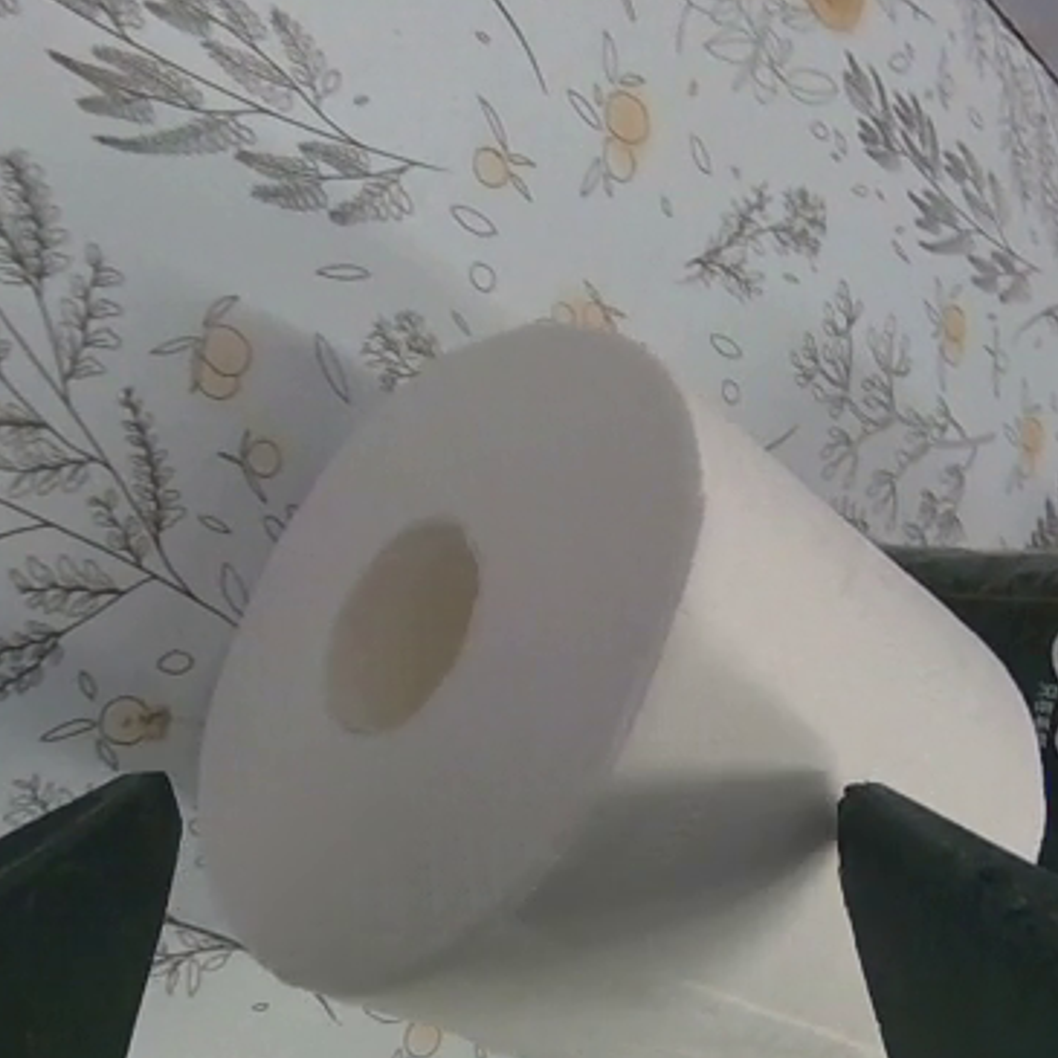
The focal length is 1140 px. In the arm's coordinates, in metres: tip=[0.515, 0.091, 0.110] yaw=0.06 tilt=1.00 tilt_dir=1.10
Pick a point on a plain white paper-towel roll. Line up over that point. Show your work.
Plain white paper-towel roll: pixel (566, 671)
Where the gripper would land: (503, 803)
Error right in the picture ≈ -0.002 m
Error up in the picture ≈ 0.018 m
Picture right, in the arm's axes = (cos(yaw), sin(yaw)) = (cos(0.06), sin(0.06)) = (0.998, 0.060)
Picture up, in the arm's axes = (-sin(yaw), cos(yaw)) = (-0.060, 0.998)
Move = error right × picture right + error up × picture up = -0.002 × (0.998, 0.060) + 0.018 × (-0.060, 0.998) = (-0.003, 0.018) m
Target = tip + move = (0.515, 0.091) + (-0.003, 0.018) = (0.512, 0.109) m
Distance to move = √((-0.003)² + 0.018²) = 0.018 m
Already lined up (within 0.02 m)? 0.018 < 0.02, so yes
